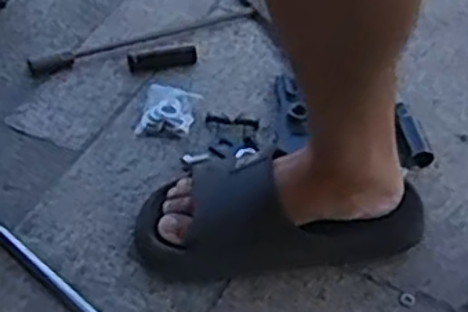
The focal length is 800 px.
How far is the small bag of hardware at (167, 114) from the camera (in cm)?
84.8
